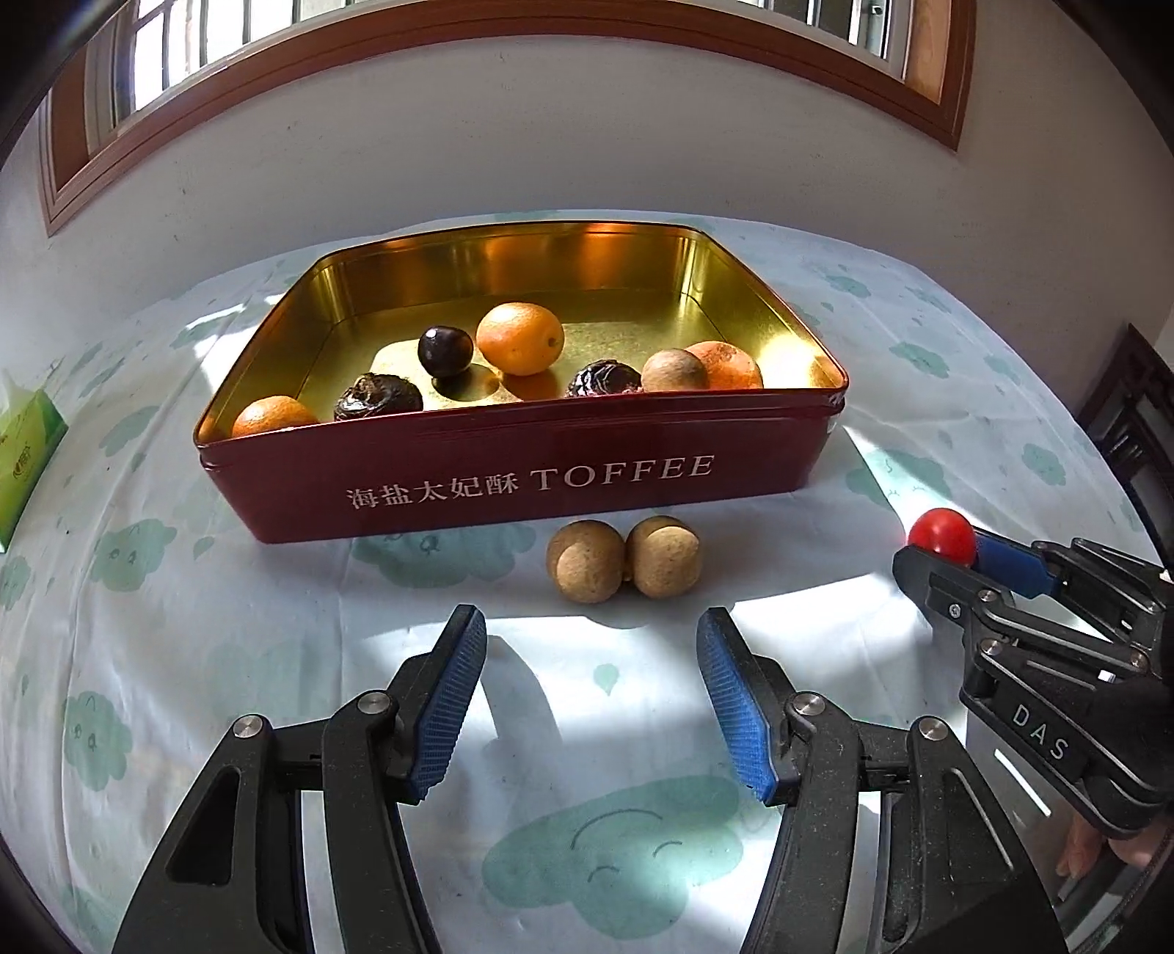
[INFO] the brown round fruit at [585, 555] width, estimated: 2.2 cm
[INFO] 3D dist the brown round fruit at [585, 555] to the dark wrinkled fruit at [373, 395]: 10.4 cm
